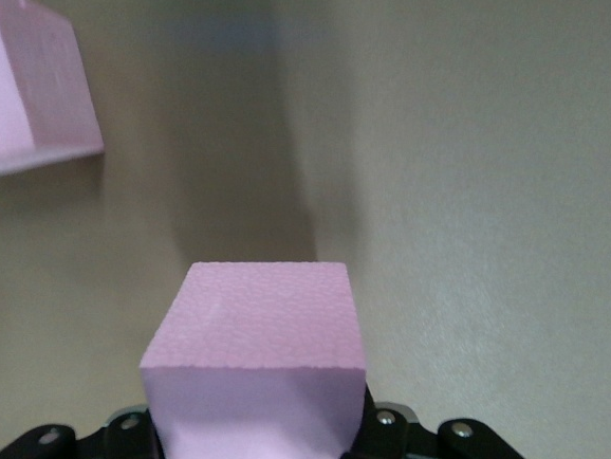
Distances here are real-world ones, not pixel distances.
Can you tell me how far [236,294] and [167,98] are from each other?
0.116 metres

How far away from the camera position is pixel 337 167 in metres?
0.198

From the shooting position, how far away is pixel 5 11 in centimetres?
15.0

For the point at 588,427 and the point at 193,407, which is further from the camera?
the point at 588,427

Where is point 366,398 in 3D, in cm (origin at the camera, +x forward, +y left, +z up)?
(12.7, -1.9, -5.2)

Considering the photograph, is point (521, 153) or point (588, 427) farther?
point (588, 427)

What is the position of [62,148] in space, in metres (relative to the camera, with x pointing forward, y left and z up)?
(0.176, 0.106, 0.035)

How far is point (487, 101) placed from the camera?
0.186 meters

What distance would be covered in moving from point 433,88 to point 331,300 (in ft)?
0.377

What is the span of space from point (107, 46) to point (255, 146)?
0.290 ft

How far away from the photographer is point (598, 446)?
0.696ft

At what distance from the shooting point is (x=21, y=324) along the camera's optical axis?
9.05 inches

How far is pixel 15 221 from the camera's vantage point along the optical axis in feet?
0.718

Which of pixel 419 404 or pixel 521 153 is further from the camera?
pixel 419 404

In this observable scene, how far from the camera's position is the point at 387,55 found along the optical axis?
186mm

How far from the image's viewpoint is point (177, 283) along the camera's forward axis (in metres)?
0.217

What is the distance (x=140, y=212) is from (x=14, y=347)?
0.382 ft

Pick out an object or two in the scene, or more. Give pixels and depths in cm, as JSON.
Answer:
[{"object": "pink block", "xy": [257, 367], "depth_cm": 10.3}]
